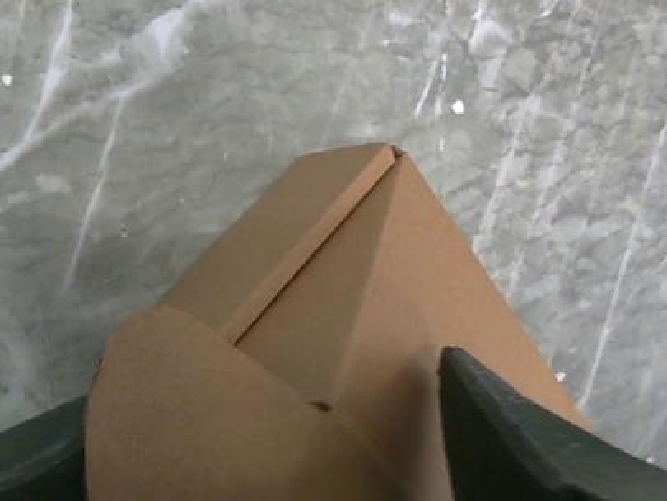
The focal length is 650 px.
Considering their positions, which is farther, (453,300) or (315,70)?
(315,70)

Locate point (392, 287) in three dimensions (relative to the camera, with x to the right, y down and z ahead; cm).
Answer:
(1.3, 0.8, 14.4)

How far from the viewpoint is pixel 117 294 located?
19.3 centimetres

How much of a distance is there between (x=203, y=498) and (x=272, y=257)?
0.232ft

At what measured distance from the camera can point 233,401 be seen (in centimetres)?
9.2

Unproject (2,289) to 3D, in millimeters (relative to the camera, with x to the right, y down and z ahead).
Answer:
(-90, 11, 176)

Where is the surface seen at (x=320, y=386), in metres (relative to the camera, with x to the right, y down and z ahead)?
(-0.002, 0.025, 0.116)

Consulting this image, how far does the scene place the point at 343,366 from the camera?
12.0 cm

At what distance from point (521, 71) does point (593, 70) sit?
0.169 ft

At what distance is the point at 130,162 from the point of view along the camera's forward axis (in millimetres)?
193

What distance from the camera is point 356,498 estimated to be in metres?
0.11

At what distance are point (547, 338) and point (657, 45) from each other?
0.549 ft

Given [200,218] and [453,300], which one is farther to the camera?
[200,218]

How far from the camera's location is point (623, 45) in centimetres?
32.2

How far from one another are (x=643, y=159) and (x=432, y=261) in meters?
0.23

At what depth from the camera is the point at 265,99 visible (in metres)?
0.22

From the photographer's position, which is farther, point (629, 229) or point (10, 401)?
point (629, 229)

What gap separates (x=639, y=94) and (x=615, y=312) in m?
0.11

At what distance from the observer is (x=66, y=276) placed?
185mm

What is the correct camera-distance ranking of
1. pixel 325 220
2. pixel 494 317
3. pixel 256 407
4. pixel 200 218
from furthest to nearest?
pixel 200 218
pixel 494 317
pixel 325 220
pixel 256 407

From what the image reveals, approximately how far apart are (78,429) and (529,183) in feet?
0.79

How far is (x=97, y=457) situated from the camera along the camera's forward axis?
8.1cm

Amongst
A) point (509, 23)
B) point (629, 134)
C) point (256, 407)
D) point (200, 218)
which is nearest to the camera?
point (256, 407)
